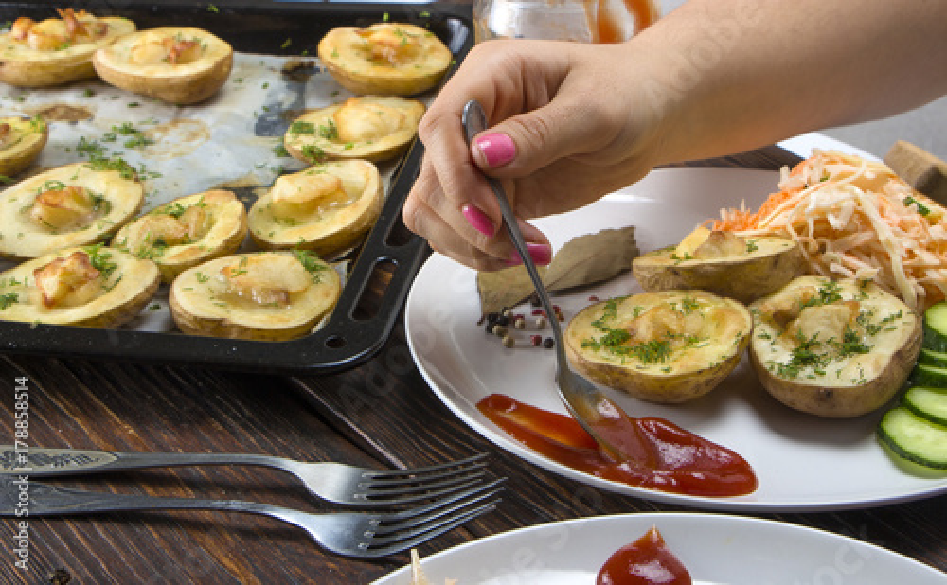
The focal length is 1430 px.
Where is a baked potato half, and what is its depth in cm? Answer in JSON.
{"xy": [660, 343], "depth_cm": 55.9}
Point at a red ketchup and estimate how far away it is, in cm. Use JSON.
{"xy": [648, 470], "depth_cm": 51.7}
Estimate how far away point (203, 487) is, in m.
0.53
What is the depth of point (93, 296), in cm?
63.0
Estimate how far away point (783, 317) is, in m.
0.57
